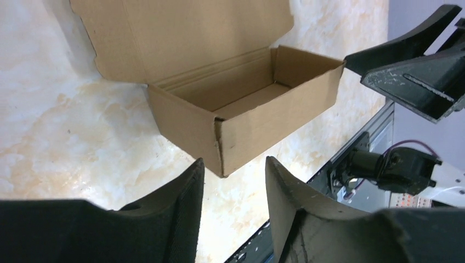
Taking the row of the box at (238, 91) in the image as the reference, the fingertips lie below it.
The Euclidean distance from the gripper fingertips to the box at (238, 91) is 15.9 centimetres.
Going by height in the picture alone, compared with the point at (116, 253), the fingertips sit higher.
